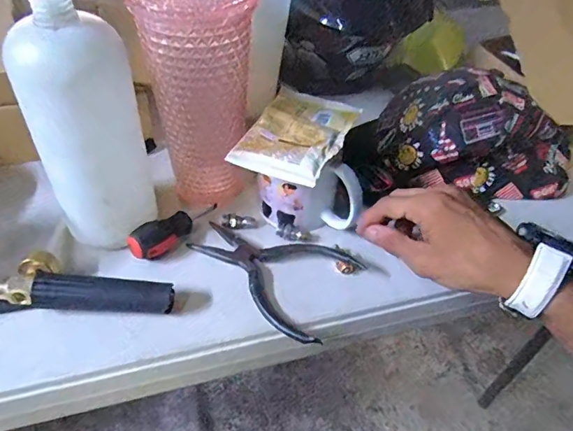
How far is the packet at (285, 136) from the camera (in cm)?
41.5
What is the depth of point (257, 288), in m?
0.405
